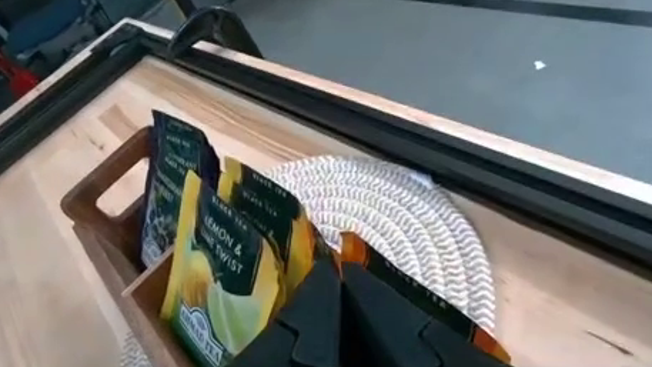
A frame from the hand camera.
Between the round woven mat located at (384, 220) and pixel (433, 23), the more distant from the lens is pixel (433, 23).
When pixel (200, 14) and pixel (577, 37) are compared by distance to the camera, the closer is pixel (200, 14).
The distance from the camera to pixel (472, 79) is 63.9 inches.
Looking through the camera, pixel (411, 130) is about 10.4 inches away.
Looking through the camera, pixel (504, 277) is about 8.0 inches away.
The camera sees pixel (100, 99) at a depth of 20.3 inches.
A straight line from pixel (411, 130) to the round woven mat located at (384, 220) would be 2.3 inches long.
